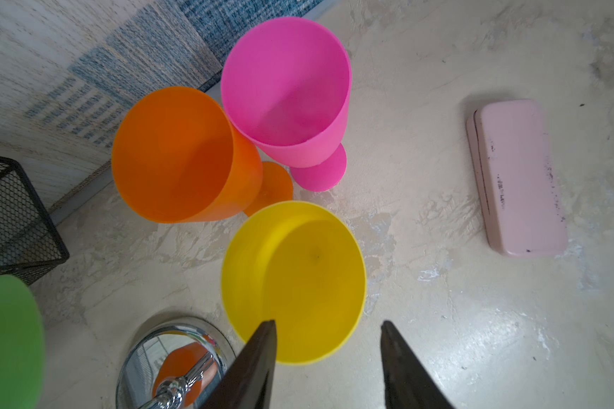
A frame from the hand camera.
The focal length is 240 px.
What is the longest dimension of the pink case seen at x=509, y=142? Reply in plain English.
The maximum extent of the pink case seen at x=509, y=142 is roughly 16.4 cm.
